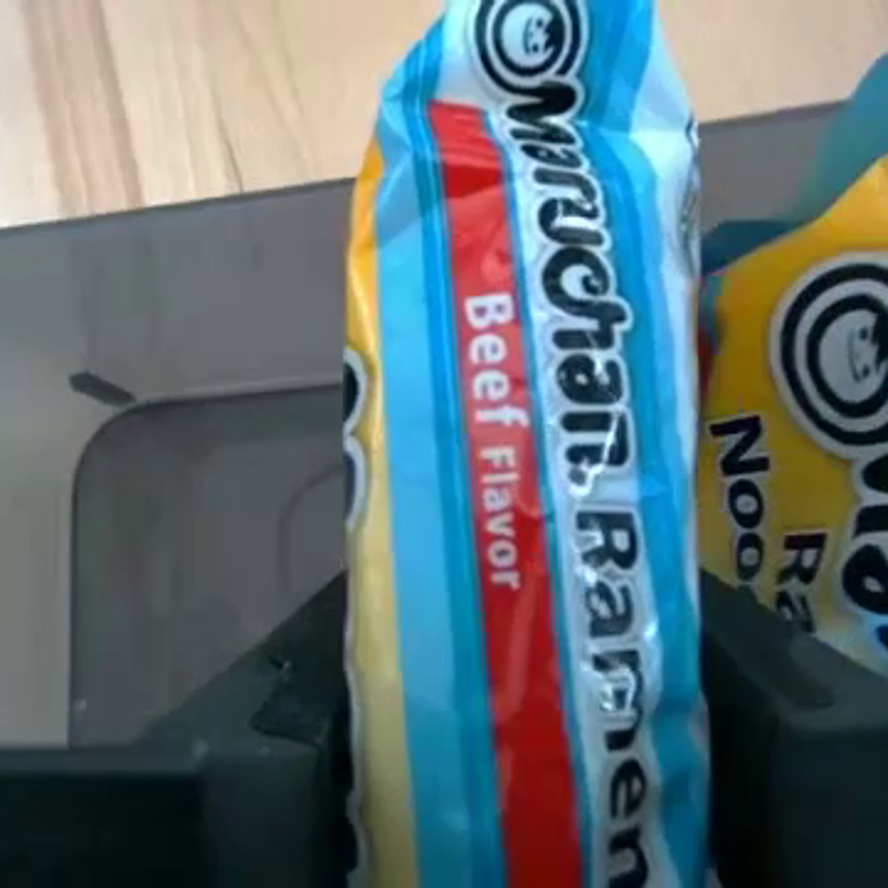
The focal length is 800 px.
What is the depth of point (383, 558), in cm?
6.3
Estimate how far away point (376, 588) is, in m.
0.063
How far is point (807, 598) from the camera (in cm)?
8.6
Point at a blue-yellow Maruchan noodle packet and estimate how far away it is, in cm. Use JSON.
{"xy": [529, 719], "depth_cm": 6.0}
